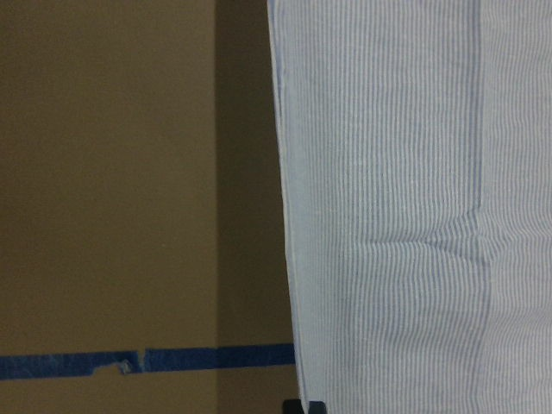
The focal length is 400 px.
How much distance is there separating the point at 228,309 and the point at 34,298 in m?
0.082

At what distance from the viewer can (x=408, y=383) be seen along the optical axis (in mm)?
202

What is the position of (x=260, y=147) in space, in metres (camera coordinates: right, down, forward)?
(-0.008, -0.029, 0.188)

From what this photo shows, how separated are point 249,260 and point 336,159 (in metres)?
0.064

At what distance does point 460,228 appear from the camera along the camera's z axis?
20.7 centimetres

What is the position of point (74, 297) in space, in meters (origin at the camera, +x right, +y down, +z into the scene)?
(-0.087, 0.038, 0.172)

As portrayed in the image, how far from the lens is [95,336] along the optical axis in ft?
0.571

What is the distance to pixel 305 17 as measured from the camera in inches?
7.54

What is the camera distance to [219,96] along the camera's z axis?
0.605 ft

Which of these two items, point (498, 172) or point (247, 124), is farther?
point (498, 172)

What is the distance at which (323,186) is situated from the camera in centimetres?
19.4

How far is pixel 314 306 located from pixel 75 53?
0.156 m

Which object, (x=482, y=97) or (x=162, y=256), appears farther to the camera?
(x=482, y=97)

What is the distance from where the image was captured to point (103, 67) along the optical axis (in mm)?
174

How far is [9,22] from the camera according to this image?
0.548ft

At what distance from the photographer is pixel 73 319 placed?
6.78 inches

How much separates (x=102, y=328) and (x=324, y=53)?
0.162 metres

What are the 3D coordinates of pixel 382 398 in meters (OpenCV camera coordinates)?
(0.053, 0.094, 0.199)

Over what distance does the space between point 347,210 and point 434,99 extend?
0.241 ft

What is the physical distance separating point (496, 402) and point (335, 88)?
185 millimetres
